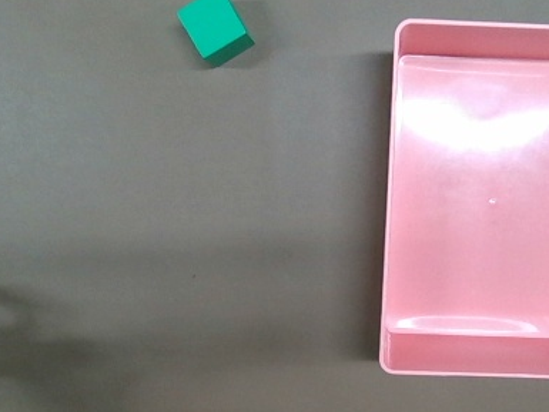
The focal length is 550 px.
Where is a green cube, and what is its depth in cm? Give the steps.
Pixel: (213, 23)
Edge pixels: (193, 40), (237, 14)
Size in pixels = √((237 − 193)² + (40 − 14)²) = 51 px
True size ≈ 4.8 cm
Depth = focal length × true size ÷ size in pixels = 550 × 4.8 ÷ 51 = 51.8 cm
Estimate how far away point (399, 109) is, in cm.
57.5
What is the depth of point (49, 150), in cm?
58.6
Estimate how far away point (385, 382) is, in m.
0.64
